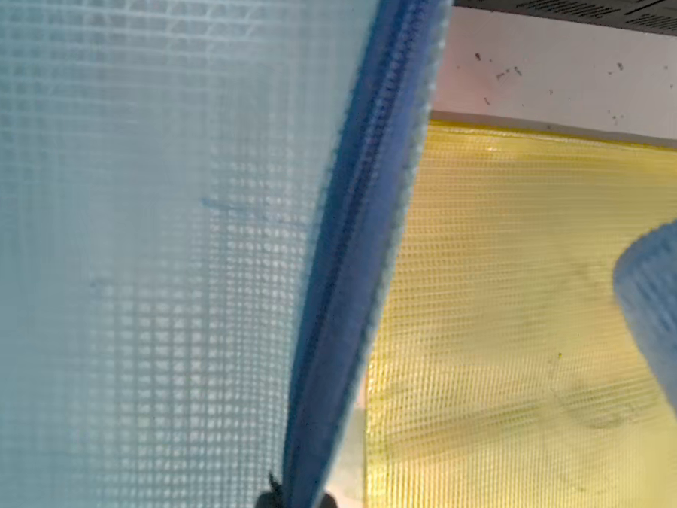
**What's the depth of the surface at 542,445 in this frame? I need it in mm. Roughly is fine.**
About 269 mm from the camera.

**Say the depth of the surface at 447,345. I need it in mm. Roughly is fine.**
I'd estimate 234 mm.

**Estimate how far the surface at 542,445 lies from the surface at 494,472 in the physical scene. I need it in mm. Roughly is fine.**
Somewhere around 33 mm.

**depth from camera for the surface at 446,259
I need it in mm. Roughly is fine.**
Maybe 230 mm.

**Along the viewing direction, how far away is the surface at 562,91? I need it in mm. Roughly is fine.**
Approximately 264 mm.

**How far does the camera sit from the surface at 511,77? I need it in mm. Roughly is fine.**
It's roughly 246 mm from the lens.

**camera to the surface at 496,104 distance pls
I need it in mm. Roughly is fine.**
241 mm.

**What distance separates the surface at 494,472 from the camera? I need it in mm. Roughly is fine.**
253 mm.

